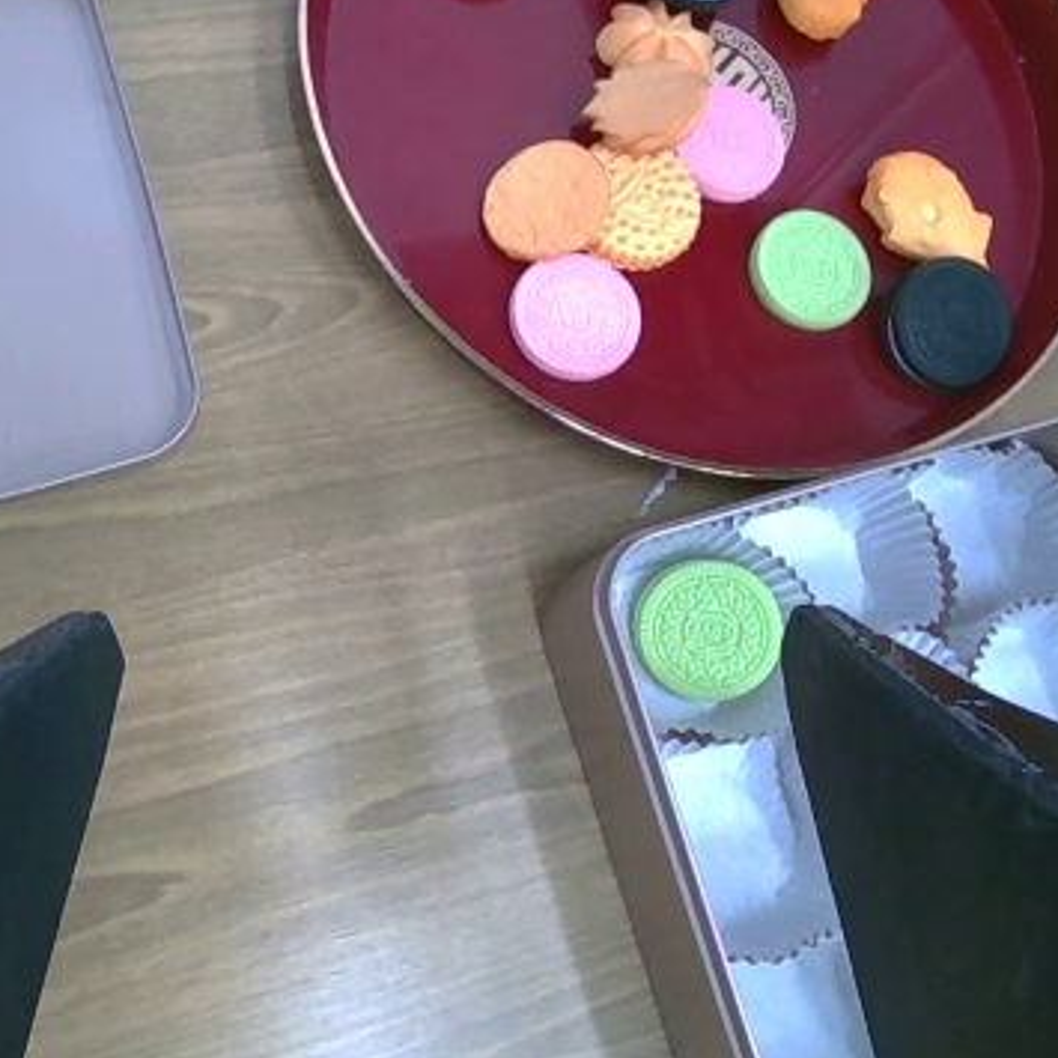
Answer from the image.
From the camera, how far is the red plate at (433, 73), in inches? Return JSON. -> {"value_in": 15.9}
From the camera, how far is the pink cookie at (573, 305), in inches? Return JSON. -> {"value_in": 15.1}
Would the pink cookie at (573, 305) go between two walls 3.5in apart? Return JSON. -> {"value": true}
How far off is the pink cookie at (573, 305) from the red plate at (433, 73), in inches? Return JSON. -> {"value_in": 3.9}
